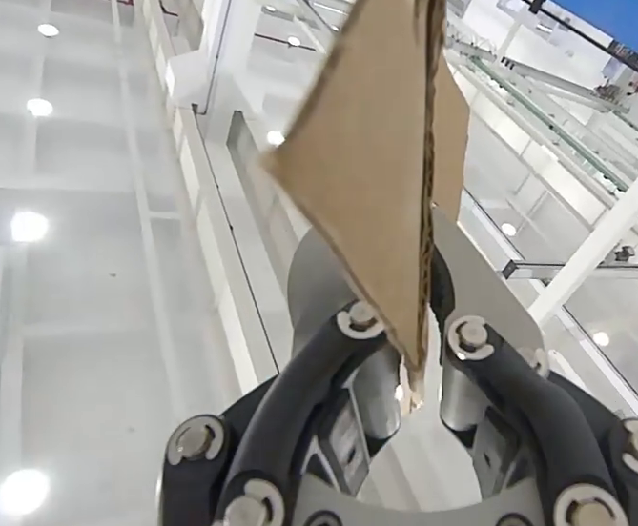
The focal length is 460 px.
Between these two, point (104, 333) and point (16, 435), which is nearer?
point (16, 435)

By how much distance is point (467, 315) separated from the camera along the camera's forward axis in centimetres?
9.2

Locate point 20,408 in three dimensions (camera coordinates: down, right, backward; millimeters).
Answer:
(1393, -2864, -5056)

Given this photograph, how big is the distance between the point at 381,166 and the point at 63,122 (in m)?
8.295

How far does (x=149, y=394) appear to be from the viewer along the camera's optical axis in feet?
17.633

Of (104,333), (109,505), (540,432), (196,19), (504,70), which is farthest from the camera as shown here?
(196,19)

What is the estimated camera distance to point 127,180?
22.866 ft

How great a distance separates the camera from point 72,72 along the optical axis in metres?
7.811

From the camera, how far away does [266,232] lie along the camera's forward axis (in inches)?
248.37

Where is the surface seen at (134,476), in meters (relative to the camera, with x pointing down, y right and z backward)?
(2.035, -1.735, -4.903)

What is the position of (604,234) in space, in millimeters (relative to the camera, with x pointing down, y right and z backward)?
(-187, 2082, -3029)

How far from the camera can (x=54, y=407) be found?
5142 millimetres

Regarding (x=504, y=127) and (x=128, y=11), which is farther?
(x=128, y=11)

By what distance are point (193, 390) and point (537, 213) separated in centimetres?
498.7

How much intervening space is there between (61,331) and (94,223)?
1.513 m

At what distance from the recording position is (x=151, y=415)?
17.240 feet

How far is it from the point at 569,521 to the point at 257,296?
547.4cm

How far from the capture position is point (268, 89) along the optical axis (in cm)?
772.9

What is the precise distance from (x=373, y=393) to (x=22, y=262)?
6.709 m

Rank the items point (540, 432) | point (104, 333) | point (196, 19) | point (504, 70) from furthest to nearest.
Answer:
point (196, 19) > point (504, 70) > point (104, 333) > point (540, 432)

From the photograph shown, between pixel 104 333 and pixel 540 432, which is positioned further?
pixel 104 333

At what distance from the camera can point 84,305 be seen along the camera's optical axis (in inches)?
228.25

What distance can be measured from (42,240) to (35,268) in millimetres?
386
